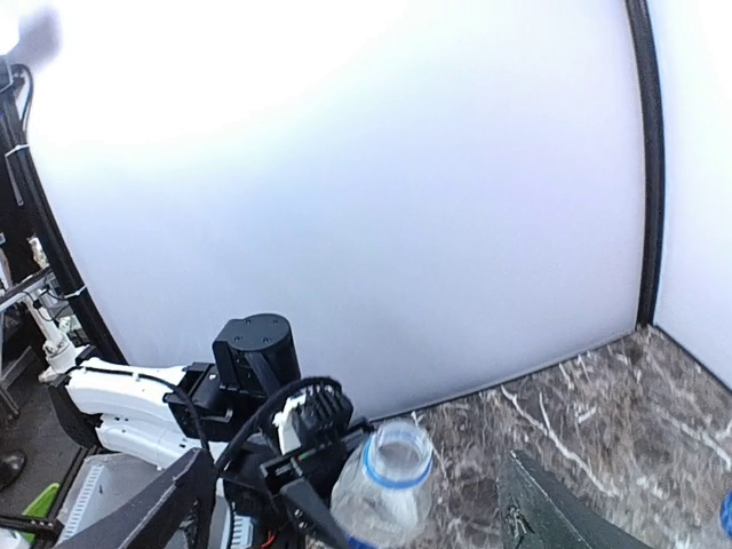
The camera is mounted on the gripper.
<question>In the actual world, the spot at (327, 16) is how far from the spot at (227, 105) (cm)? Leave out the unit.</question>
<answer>17.8</answer>
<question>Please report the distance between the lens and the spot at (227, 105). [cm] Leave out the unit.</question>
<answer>46.6</answer>
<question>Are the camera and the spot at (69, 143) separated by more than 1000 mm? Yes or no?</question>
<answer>no</answer>
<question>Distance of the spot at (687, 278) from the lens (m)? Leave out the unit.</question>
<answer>0.531</answer>
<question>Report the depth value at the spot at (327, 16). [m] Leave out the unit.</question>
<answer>0.432</answer>
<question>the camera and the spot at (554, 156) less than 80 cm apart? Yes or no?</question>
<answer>yes</answer>
